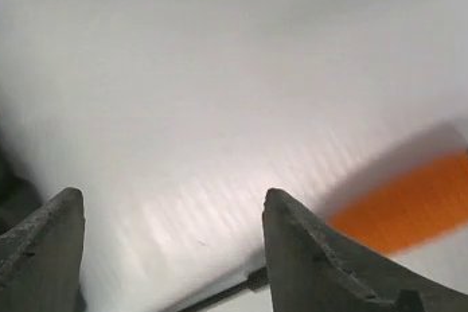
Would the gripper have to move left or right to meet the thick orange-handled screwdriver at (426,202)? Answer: Right!
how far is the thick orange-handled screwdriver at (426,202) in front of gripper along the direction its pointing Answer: Roughly 0.8 in ahead of the tips.
